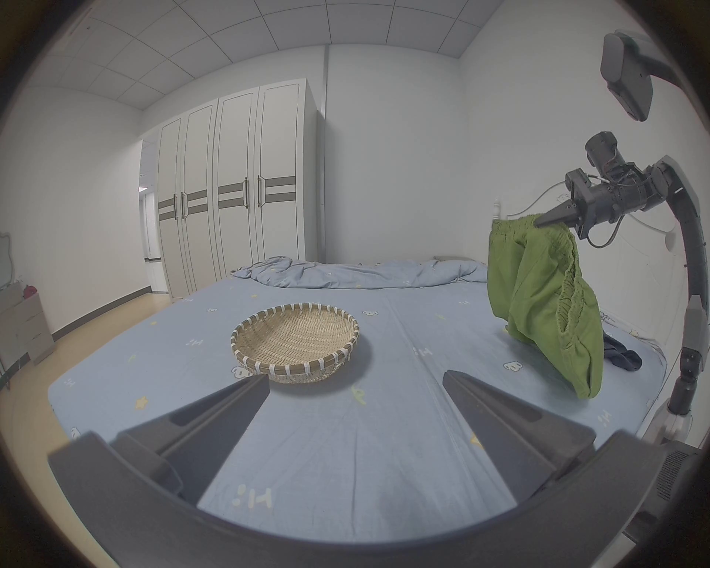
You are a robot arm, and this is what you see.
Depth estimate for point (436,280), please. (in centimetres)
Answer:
96.2
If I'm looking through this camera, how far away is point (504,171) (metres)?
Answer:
1.133
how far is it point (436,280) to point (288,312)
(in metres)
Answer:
0.762
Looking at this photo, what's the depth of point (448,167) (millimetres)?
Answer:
1655
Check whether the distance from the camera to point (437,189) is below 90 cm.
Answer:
No.
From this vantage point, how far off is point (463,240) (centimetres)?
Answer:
188.2
